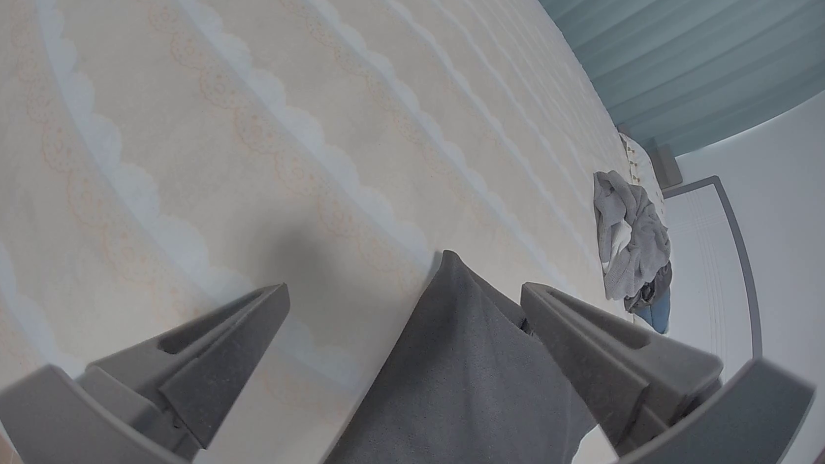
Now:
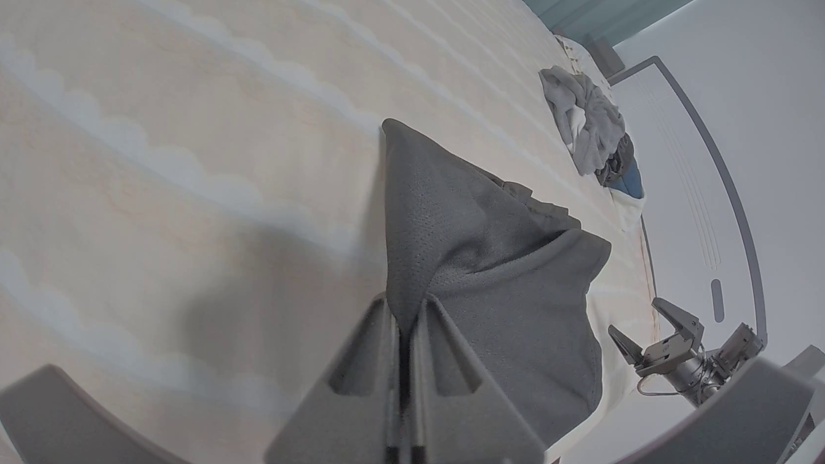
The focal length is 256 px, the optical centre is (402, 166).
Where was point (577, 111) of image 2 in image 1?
[623, 227]
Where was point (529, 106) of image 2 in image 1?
[573, 212]
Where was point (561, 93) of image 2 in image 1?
[612, 203]
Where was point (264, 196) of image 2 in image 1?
[211, 258]
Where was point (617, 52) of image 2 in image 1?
[678, 164]
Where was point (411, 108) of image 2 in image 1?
[428, 196]
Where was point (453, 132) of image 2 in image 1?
[471, 235]
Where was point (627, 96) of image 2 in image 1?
[678, 213]
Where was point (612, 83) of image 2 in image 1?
[666, 196]
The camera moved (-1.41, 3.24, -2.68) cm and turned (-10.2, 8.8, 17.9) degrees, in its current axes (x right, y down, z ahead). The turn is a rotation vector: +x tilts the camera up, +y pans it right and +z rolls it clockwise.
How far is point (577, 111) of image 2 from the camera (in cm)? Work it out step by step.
Match in image 1: (623, 227)
Lens distortion: too large to triangulate
Estimated depth ≈ 43.7 cm
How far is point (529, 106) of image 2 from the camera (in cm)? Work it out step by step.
Match in image 1: (573, 212)
Lens distortion: too large to triangulate
Estimated depth ≈ 36.7 cm
